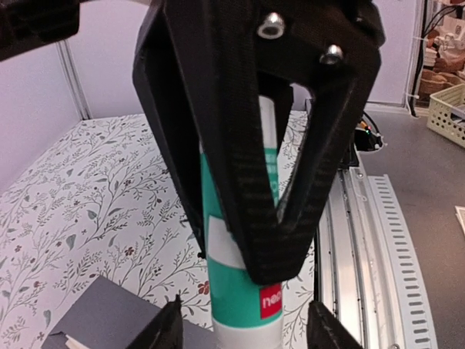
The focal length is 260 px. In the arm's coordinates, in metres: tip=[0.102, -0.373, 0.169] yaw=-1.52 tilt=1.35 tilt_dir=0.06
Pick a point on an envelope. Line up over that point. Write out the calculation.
Envelope: at (108, 316)
Where the gripper would land: (244, 314)
Error right in the image: about -0.161 m
Error up in the image: about 0.054 m
Image right, in the arm's axes = (cos(yaw), sin(yaw)) = (cos(-1.52), sin(-1.52)) = (0.051, -0.999)
Image up, in the arm's axes = (-sin(yaw), cos(yaw)) = (0.999, 0.051)
Move = error right * image right + error up * image up = -0.161 * (0.051, -0.999) + 0.054 * (0.999, 0.051) = (0.046, 0.164) m
Goal = tip + move = (0.102, -0.373) + (0.046, 0.164) = (0.148, -0.209) m
Length of the move = sqrt(0.046^2 + 0.164^2) = 0.170 m
Lined up to begin with (within 0.02 m)? 0.170 >= 0.02, so no
